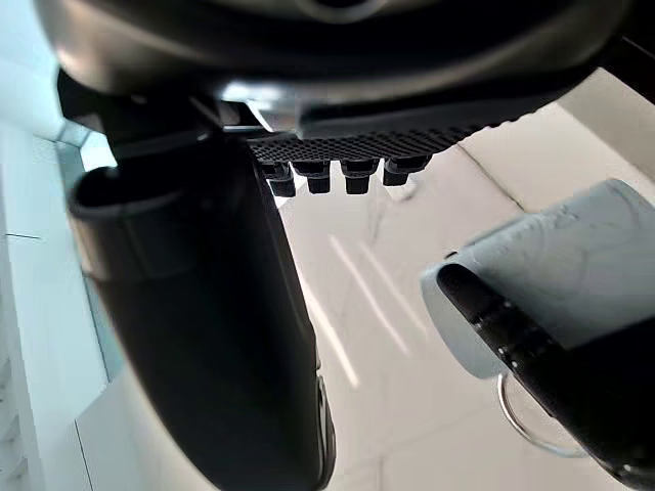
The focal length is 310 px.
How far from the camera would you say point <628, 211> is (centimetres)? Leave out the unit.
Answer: 14.1
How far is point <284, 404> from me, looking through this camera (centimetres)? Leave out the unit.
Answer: 6.5
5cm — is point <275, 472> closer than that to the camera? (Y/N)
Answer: N
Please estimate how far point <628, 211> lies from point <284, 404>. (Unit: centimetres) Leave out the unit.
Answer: 17.2
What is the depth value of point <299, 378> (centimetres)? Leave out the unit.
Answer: 6.9
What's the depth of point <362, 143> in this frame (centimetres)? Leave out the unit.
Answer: 7.5
